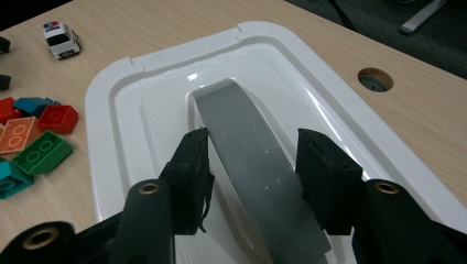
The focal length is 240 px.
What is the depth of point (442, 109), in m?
0.32
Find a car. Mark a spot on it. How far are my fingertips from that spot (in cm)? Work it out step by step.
Where the fingertips would meet: at (252, 145), depth ≈ 11.2 cm
Car: at (62, 40), depth ≈ 37.0 cm
Forward = object depth - fingertip depth = 37.0 - 11.2 = 25.8 cm
Right of the fingertips ≈ -27.5 cm
Down from the fingertips ≈ -15.0 cm
Distance = sqrt(forward^2 + right^2 + down^2) = sqrt(25.8^2 + (-27.5)^2 + (-15.0)^2) = 40.6 cm
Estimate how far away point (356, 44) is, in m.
0.39
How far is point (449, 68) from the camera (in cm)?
123.1
